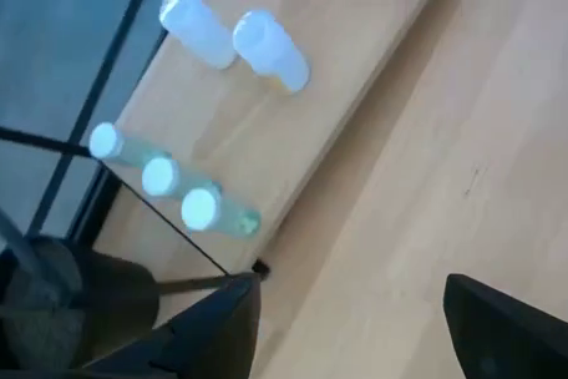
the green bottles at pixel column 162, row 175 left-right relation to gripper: left
